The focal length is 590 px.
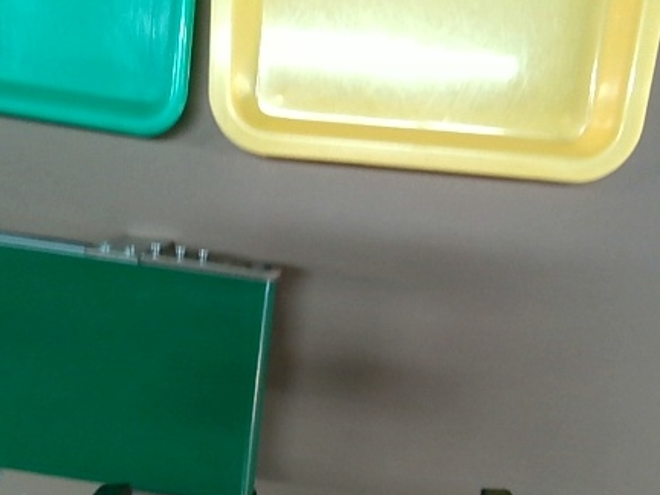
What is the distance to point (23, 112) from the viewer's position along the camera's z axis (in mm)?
389

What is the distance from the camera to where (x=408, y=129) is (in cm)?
38.9

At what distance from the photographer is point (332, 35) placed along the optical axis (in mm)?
386

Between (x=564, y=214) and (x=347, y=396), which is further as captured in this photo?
(x=347, y=396)

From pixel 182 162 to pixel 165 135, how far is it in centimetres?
2.1

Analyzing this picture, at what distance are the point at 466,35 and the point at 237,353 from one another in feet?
0.803

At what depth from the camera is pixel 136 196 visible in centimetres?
41.5

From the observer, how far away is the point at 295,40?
1.274 ft

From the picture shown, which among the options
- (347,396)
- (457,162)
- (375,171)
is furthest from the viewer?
(347,396)

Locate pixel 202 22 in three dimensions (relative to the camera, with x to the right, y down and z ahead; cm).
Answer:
(-8.1, -14.3, 38.9)

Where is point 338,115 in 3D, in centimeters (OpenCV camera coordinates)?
(0.6, -8.6, 39.4)

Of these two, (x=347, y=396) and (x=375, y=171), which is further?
(x=347, y=396)

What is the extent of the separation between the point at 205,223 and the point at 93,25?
146 mm

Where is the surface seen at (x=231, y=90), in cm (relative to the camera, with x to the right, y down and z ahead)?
(-6.0, -9.6, 37.3)

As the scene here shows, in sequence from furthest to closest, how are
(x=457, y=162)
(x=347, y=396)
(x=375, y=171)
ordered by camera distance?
(x=347, y=396)
(x=375, y=171)
(x=457, y=162)

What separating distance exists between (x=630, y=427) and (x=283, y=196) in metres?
0.299

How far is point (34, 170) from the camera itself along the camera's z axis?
41.8 centimetres

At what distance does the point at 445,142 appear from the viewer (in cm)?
37.7

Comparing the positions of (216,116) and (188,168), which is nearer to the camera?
(216,116)

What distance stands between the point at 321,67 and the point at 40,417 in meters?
0.287

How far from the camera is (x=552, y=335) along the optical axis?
1.332 ft

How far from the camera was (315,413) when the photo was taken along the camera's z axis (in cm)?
43.0

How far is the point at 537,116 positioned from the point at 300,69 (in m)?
0.156
